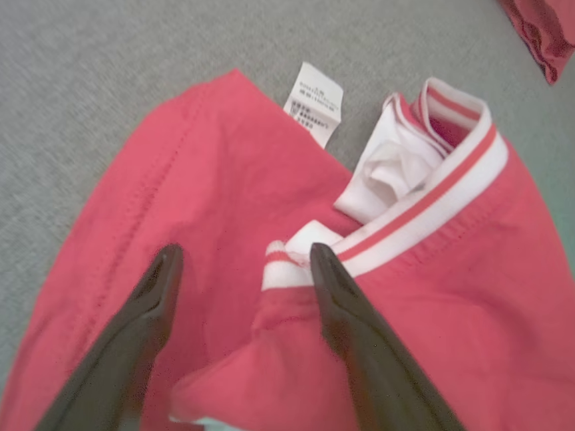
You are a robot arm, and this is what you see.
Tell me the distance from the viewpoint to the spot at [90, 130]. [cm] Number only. 11.9
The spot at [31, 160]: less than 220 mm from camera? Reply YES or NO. YES
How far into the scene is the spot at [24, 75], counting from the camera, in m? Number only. 0.112
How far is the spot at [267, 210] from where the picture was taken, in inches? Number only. 5.1
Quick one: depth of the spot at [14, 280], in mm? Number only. 93
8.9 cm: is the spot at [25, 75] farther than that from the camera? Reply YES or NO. YES
